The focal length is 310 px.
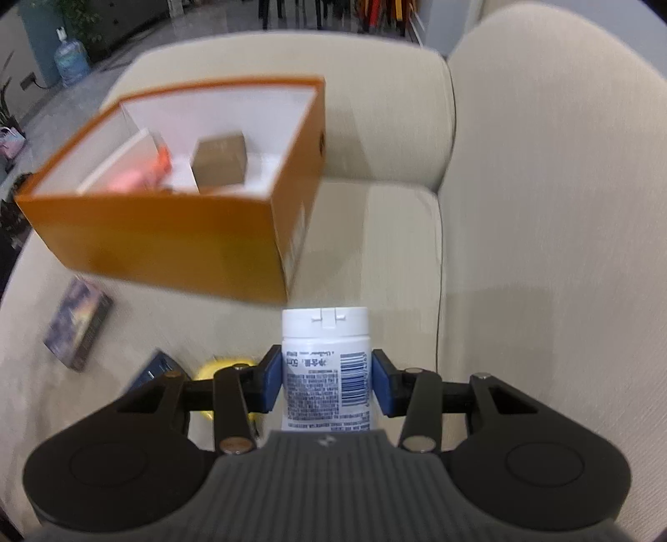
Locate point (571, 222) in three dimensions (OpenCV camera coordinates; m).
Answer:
(0.165, -0.042, 0.168)

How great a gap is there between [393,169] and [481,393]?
1.158 ft

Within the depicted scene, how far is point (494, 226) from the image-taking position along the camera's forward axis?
25.0cm

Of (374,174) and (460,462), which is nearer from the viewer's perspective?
(460,462)

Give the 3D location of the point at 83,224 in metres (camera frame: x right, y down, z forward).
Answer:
(-0.209, -0.050, 0.198)

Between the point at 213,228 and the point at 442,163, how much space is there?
315 mm

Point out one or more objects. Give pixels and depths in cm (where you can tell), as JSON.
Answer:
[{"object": "dark flat packet", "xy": [77, 325], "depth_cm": 22.1}, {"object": "dark blue bottle", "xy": [156, 369]}, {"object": "blue printed label", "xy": [314, 389], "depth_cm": 12.4}, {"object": "beige sofa", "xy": [521, 209], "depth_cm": 21.9}, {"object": "yellow tape measure", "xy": [215, 366]}, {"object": "orange box", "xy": [159, 238], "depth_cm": 20.4}]

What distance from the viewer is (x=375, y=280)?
0.987 feet

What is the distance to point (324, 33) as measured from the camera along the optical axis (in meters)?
0.395

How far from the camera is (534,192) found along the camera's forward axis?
207 mm

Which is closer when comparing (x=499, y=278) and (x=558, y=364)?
(x=558, y=364)

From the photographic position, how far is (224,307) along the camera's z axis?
26.2 centimetres

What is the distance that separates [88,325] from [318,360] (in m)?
0.246

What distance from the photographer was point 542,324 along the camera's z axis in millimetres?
179

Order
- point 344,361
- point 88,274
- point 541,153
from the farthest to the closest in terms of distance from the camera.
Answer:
point 88,274 → point 541,153 → point 344,361

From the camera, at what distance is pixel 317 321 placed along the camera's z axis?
132 millimetres

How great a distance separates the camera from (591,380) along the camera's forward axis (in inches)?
5.10

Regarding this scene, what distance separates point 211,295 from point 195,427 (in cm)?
11.7
